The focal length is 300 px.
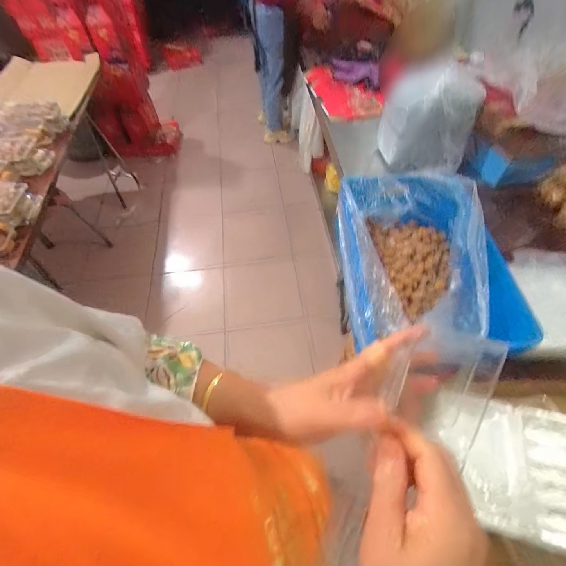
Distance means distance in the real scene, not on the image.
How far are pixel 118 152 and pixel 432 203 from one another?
2.404m

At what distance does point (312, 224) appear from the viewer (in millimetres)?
1999

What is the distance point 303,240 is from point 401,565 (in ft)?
6.225

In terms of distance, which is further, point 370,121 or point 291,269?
point 291,269

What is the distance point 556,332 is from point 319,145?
1.657 meters

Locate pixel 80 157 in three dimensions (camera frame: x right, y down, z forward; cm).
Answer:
(-153.6, -95.1, 227.5)

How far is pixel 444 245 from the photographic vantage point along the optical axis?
0.900 metres

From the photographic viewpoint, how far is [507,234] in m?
0.987

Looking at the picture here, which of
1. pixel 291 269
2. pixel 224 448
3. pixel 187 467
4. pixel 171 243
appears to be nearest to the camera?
pixel 187 467

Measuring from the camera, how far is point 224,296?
1798 mm

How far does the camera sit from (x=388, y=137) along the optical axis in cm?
102.6

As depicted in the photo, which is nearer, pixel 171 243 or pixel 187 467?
pixel 187 467

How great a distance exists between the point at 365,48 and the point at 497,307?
1.458 m

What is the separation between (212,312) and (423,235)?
130.1 centimetres

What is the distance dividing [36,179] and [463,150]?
1.537m

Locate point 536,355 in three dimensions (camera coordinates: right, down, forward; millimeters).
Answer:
(569, 162, 671)

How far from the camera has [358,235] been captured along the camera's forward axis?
72.9 cm

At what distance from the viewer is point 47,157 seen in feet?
3.876

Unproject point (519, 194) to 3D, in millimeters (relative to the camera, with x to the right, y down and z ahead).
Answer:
(758, -283, 961)

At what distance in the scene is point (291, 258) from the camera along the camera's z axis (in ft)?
5.655

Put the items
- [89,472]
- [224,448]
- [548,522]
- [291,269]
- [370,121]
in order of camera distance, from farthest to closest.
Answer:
[291,269] → [370,121] → [548,522] → [224,448] → [89,472]

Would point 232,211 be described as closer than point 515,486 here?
No

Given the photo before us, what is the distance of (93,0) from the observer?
161.8 centimetres
